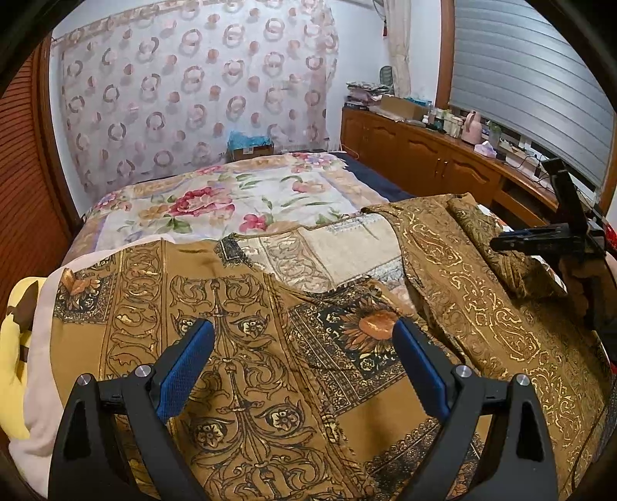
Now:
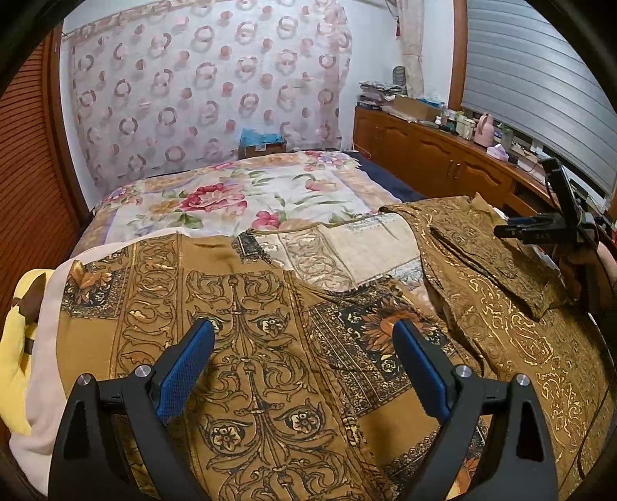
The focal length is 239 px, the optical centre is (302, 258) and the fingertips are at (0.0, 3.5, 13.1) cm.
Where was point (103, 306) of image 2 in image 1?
[93, 311]
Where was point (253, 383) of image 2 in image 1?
[234, 382]
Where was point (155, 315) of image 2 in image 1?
[140, 319]
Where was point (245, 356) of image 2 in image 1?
[226, 357]
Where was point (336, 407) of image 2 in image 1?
[315, 405]
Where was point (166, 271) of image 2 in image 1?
[150, 277]
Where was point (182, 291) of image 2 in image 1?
[166, 296]
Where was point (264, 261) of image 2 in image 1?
[245, 265]
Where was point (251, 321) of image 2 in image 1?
[232, 324]
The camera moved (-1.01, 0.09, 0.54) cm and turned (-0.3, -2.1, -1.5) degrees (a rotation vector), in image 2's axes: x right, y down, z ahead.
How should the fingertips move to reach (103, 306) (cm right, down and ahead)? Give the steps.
Match in image 1: (93, 311)
Lens distortion: too large to triangulate
Depth by eye ≈ 10.9 cm
Right of the camera ≈ -12.5 cm
Down from the camera ≈ 3.0 cm
From the fingertips = (right, down, depth) − fingertips = (-12.5, 3.0, 10.9) − (0.0, 3.5, 13.1) = (-12.5, -0.5, -2.2) cm
Would closing now pinch that exact spot? no
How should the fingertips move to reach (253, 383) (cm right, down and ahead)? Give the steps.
Match in image 1: (234, 382)
Lens distortion: too large to triangulate
Depth by eye ≈ 12.8 cm
Right of the camera ≈ -3.0 cm
Down from the camera ≈ 7.5 cm
From the fingertips = (right, down, depth) − fingertips = (-3.0, 7.5, 12.8) − (0.0, 3.5, 13.1) = (-3.0, 4.0, -0.3) cm
Would closing now pinch that exact spot? no
